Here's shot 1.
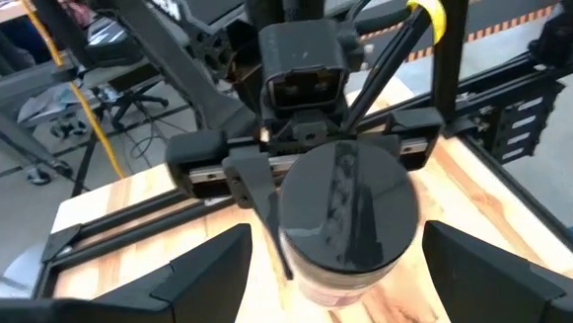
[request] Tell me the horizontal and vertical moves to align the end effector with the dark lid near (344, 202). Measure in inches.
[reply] 0.0 in right, 0.5 in up
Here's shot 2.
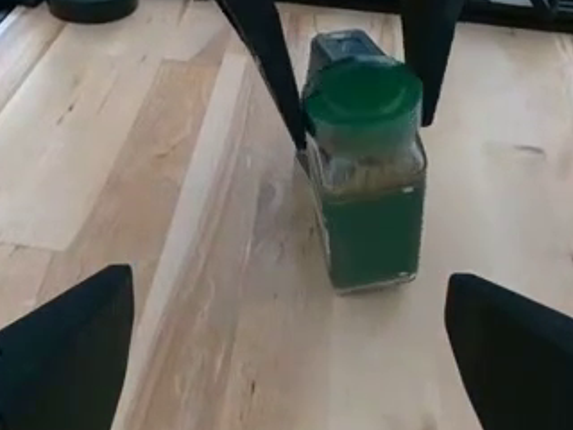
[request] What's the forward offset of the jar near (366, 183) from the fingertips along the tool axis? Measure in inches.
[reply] about 4.8 in
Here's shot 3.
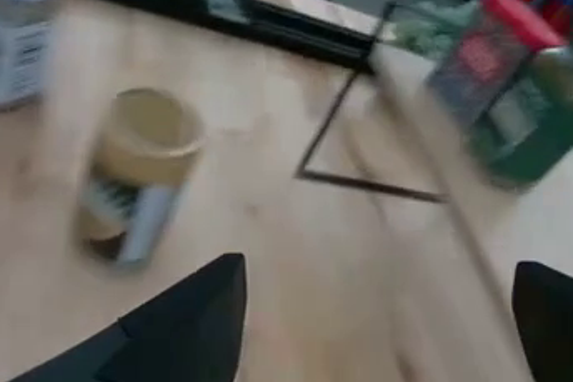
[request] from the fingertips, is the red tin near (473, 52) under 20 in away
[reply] yes
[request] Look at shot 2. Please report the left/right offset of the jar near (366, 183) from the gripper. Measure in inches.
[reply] 1.6 in right
